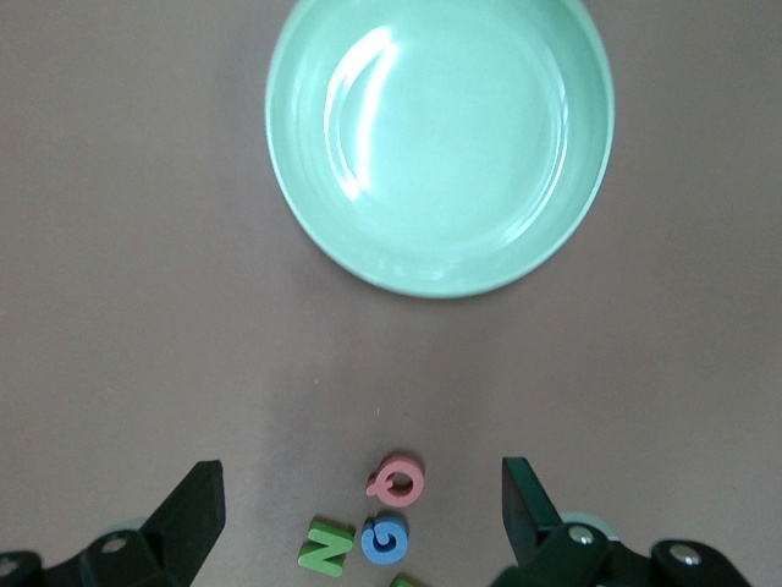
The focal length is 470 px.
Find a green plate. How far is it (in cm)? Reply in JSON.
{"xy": [440, 135], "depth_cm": 28.8}
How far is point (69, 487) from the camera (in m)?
0.31
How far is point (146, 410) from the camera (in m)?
0.30
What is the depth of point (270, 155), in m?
0.29
